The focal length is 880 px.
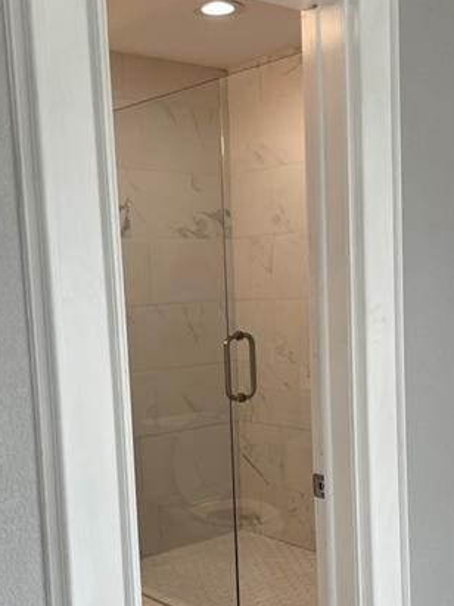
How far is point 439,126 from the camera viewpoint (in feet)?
6.86

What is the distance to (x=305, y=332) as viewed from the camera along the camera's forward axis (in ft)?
12.0

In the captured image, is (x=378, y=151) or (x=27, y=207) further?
(x=378, y=151)

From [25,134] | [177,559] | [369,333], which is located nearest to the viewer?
[25,134]

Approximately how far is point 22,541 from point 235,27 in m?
2.29

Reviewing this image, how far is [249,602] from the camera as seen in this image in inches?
120

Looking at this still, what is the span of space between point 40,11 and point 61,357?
529 mm

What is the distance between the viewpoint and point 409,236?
201 centimetres

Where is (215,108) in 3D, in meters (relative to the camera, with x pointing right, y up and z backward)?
(-0.05, 0.80, -3.71)

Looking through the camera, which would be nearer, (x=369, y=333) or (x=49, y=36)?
(x=49, y=36)

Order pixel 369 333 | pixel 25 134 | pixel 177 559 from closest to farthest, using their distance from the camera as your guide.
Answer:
pixel 25 134
pixel 369 333
pixel 177 559

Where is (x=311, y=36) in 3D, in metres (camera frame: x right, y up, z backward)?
(0.18, 0.57, -1.93)

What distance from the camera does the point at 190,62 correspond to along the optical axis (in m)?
3.76

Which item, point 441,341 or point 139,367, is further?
point 139,367

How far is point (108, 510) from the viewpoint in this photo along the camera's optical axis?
143 centimetres

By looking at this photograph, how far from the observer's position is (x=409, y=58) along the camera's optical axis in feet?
6.59

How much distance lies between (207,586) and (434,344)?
156 centimetres

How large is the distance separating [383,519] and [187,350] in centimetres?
181

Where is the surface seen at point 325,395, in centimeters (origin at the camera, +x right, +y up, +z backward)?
(22, -21, -196)

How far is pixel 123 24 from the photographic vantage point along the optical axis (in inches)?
122

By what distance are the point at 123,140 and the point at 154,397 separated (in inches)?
41.9

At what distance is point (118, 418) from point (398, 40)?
1076 millimetres

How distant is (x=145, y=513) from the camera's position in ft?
11.5
